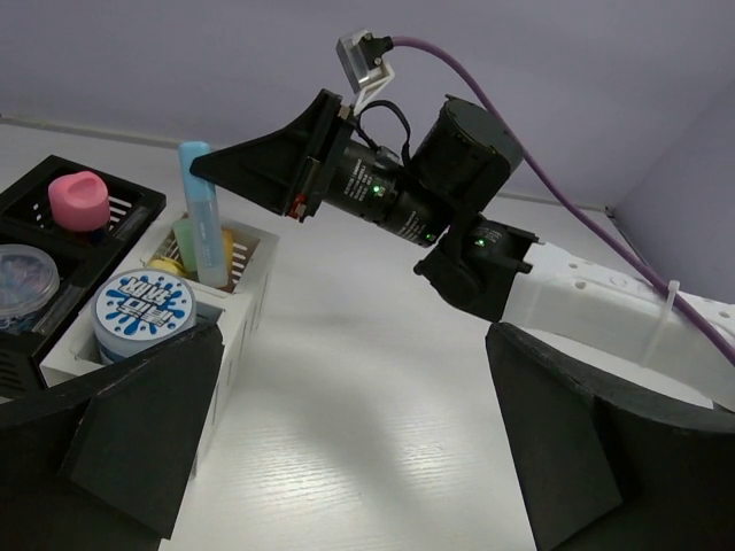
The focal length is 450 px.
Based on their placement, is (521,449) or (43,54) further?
(43,54)

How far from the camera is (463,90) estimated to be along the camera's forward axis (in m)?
0.740

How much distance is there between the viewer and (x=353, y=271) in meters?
0.617

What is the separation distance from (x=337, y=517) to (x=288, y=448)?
77mm

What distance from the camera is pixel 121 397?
92 mm

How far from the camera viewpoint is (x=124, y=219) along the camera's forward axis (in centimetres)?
38.5

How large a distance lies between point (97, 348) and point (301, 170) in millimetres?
192

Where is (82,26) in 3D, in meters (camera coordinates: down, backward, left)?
(-0.326, -0.568, 0.369)

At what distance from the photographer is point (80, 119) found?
657 millimetres

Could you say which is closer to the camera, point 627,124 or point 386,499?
point 386,499

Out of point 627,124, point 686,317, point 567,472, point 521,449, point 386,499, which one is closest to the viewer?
point 567,472

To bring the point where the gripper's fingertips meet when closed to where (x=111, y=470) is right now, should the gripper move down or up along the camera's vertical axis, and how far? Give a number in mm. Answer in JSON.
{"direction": "down", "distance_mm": 21}

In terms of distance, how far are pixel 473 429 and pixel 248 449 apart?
0.250 m

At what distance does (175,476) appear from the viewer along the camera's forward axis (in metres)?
0.117

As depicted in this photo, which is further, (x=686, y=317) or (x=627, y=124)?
(x=627, y=124)

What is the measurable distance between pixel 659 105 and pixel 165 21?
85.0cm

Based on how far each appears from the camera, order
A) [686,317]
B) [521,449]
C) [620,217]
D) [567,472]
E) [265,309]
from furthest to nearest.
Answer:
[620,217]
[265,309]
[686,317]
[521,449]
[567,472]

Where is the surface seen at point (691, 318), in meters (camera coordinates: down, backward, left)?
(0.025, -0.309, -0.223)

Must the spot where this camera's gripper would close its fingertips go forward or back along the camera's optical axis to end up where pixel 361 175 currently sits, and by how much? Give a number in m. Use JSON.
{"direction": "forward", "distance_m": 0.200}

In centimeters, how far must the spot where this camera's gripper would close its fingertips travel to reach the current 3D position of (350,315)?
41.8

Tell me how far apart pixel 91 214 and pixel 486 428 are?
453 mm

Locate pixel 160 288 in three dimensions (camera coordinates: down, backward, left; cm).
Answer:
(0.5, -31.0, 14.6)

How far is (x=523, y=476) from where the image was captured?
118 mm

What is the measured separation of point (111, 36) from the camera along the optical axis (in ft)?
1.909

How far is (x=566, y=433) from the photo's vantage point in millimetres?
91

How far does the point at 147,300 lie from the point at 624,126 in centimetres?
90.5

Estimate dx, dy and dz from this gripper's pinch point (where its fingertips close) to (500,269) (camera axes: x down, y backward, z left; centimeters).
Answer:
(-2.6, -19.2, -10.4)
